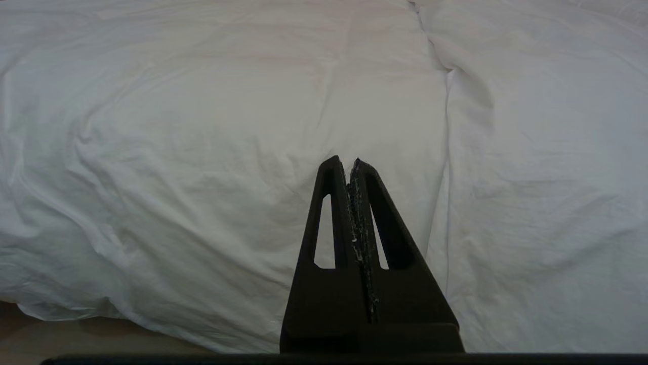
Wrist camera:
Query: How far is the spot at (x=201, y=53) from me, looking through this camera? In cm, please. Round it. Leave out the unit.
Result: 60
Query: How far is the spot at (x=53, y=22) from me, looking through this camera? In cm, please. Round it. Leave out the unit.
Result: 74
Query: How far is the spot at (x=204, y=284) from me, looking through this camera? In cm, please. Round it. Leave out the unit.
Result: 46
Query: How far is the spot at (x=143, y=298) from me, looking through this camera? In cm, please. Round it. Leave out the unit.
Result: 50
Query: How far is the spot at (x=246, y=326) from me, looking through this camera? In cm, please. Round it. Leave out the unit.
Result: 50
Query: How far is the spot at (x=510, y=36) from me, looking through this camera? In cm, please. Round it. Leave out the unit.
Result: 55
